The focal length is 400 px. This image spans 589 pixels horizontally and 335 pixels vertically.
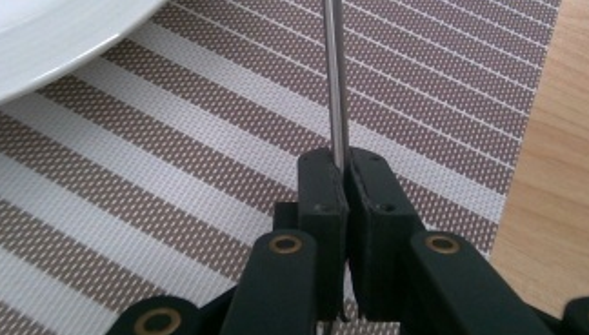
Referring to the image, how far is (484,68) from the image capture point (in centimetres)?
15.8

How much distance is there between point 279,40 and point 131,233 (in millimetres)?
88

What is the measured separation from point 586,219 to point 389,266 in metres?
0.107

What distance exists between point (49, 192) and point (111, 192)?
18mm

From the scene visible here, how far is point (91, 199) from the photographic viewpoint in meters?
0.124

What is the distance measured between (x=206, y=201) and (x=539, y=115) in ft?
0.428

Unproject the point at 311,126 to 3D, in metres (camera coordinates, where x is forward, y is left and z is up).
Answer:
(0.141, -0.006, 0.015)

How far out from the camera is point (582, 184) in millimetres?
143

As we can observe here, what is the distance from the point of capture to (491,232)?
5.24 inches

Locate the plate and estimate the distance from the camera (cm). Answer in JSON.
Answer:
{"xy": [17, 2], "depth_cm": 14.1}

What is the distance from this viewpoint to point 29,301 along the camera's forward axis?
0.113 m

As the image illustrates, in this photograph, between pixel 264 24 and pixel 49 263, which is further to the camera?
pixel 264 24

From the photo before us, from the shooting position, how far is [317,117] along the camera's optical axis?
142 millimetres

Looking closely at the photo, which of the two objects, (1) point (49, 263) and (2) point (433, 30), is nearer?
(1) point (49, 263)

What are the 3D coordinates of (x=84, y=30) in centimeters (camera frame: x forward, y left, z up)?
(10.7, 5.7, 3.7)

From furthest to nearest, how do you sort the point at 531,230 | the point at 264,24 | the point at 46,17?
1. the point at 264,24
2. the point at 531,230
3. the point at 46,17

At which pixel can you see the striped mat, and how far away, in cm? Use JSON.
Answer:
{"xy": [146, 186], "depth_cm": 12.7}

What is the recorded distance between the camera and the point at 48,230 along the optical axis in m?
0.120

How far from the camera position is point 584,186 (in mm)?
143
